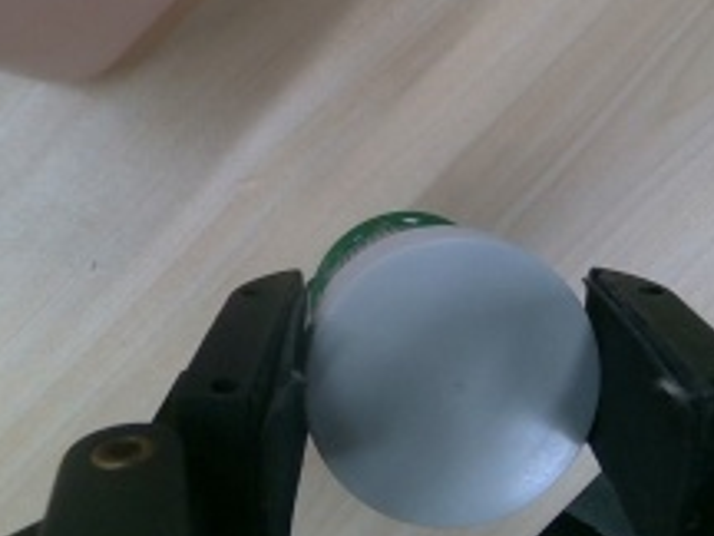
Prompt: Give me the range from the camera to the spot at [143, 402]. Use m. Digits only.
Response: 0.212

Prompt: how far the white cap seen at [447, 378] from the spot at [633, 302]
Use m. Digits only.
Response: 0.026

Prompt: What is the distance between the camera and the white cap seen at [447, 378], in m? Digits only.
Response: 0.093

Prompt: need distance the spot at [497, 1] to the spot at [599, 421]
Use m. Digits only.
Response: 0.147

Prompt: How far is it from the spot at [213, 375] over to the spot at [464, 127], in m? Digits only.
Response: 0.150

